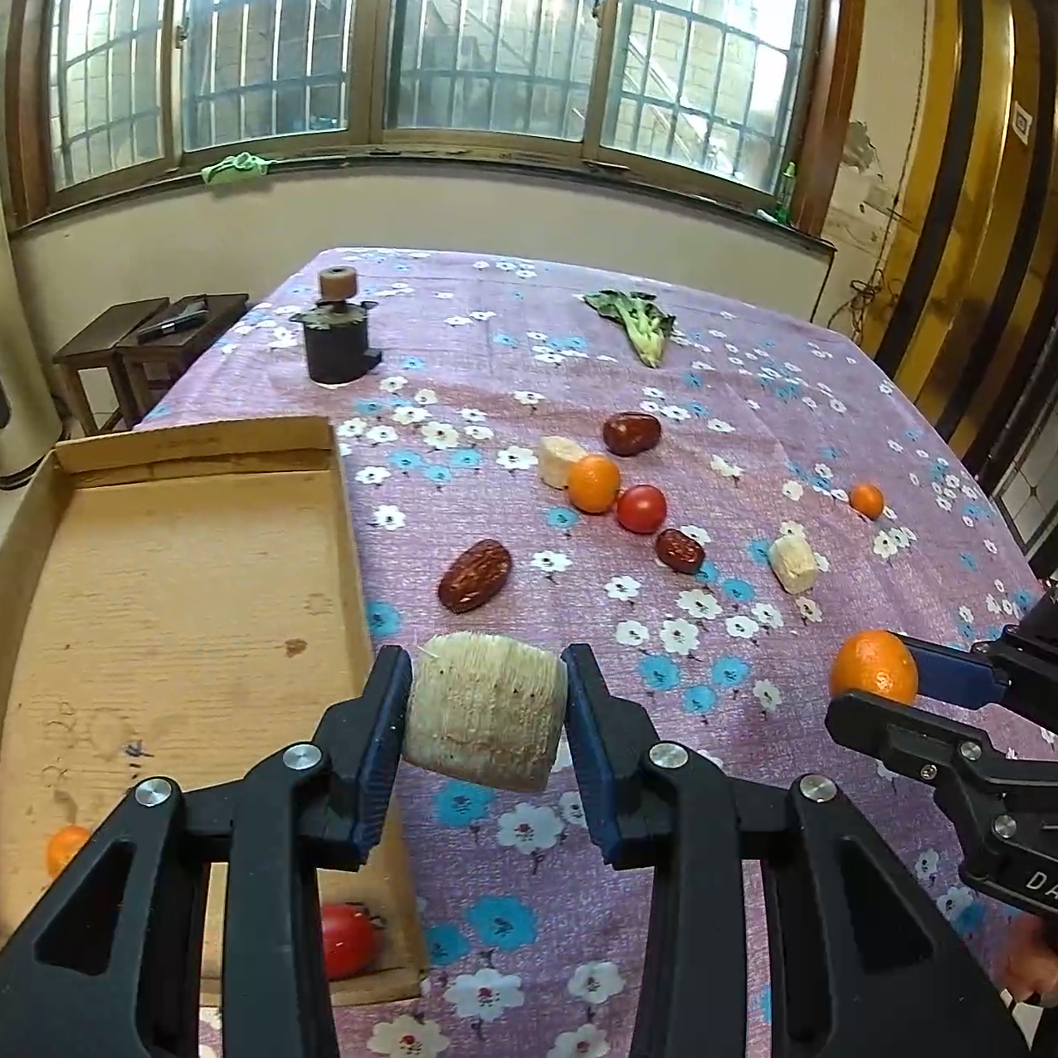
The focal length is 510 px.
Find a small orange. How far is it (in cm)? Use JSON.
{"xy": [593, 480], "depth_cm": 30.5}
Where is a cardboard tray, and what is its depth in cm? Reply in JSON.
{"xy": [169, 614], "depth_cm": 22.7}
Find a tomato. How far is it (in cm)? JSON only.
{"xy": [640, 509], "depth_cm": 30.1}
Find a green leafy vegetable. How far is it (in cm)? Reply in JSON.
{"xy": [635, 310], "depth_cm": 55.2}
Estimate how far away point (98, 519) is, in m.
0.259
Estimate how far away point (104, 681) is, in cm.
19.0
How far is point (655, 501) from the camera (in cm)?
30.2
